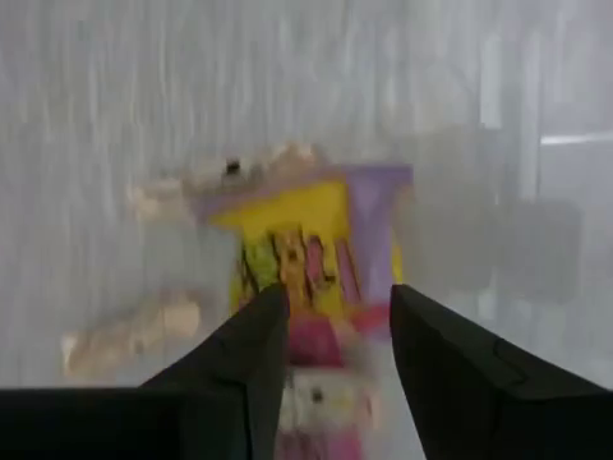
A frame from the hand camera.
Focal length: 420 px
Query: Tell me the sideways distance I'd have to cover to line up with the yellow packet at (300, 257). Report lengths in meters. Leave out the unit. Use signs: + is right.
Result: -0.011
